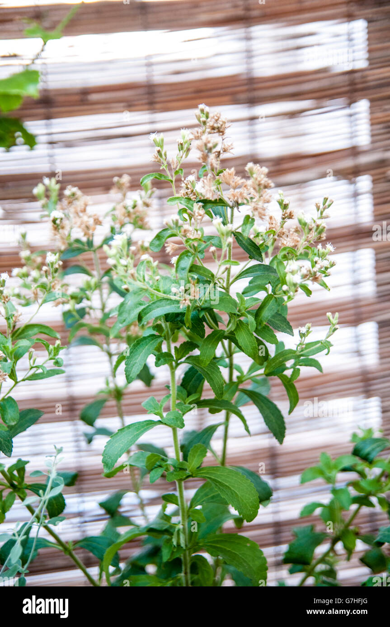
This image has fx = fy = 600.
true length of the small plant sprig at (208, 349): 35.9 centimetres.
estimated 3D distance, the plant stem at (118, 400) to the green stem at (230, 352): 15.8 centimetres.
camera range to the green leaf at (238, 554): 47.0 centimetres.
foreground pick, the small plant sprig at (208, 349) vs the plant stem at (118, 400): The small plant sprig.
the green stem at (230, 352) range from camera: 50.7 centimetres.
